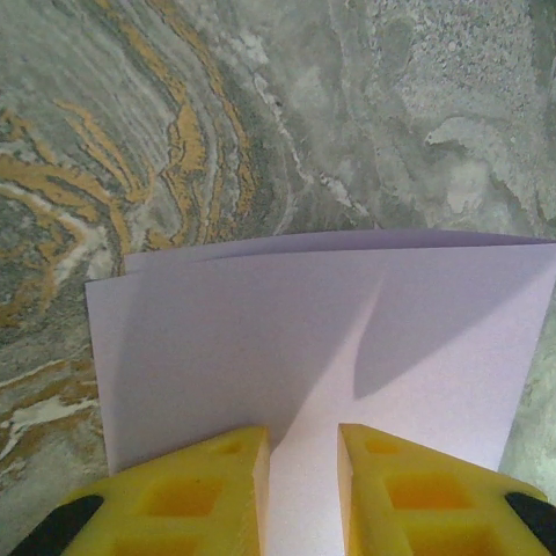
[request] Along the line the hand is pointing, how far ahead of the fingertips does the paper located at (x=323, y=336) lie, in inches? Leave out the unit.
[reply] 0.6
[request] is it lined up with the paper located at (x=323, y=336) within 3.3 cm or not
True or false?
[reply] true
